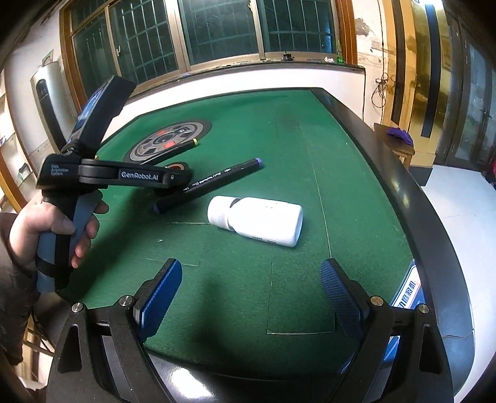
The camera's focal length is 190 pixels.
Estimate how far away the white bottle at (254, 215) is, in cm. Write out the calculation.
Real size ≈ 3.1 cm
Edges: (250, 238), (258, 198)
Size in pixels = √((258 − 250)² + (238 − 198)²) = 41 px
Depth = focal length × real size ÷ size in pixels = 190 × 3.1 ÷ 41 = 14.4 cm
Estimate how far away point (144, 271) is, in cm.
14.7
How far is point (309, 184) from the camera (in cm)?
19.8
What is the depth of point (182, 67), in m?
1.116
